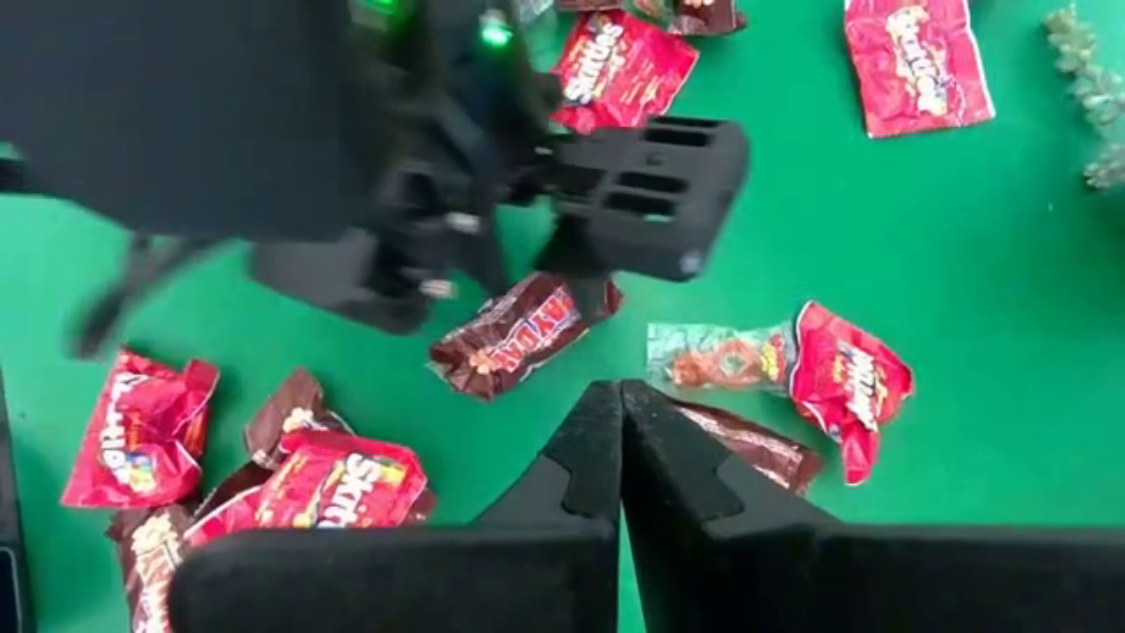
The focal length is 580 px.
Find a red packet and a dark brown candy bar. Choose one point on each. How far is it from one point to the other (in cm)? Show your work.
Red packet: at (911, 43), depth ≈ 32.0 cm
Dark brown candy bar: at (779, 456), depth ≈ 26.5 cm
Difference across the image ≈ 23.8 cm
Depth difference = 32.0 - 26.5 = 5.5 cm
Distance = √(difference across the image² + depth difference²) = √(23.8² + 5.5²) = 24.4 cm
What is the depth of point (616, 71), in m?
0.312
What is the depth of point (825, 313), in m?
0.297
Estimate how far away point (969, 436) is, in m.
0.290
